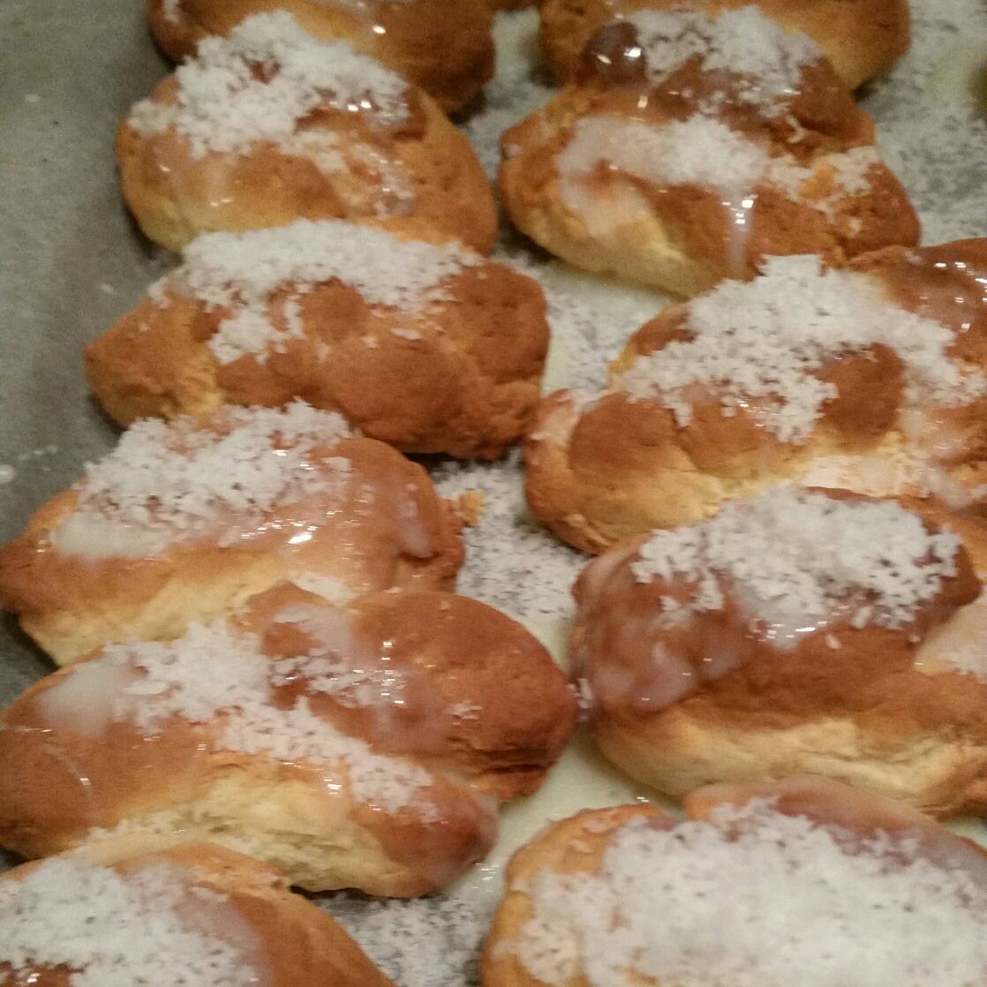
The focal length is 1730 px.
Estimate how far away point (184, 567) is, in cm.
33.2
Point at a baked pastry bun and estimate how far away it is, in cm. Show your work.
Pixel: (335, 337)
Endpoints: (90, 345), (544, 345)
Size in pixels = 544 - 90 = 454 px
Real size ≈ 9.5 cm
Depth = focal length * real size / size in pixels = 1730 * 9.5 / 454 = 36.2 cm
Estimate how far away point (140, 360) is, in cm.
36.4
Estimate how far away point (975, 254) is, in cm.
36.1
